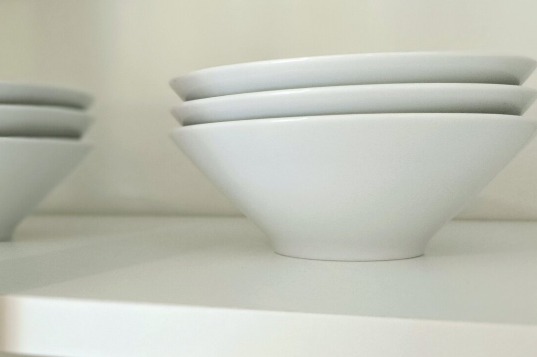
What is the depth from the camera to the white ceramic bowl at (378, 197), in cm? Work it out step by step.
Edge pixels: (173, 135), (534, 135)
Physical size across the line of sight ≈ 17.8 cm
Size in pixels = 534 − 173 = 361 px
Focal length ≈ 630 px
Distance = focal length × physical size ÷ size in pixels = 630 × 17.8 ÷ 361 = 31.1 cm
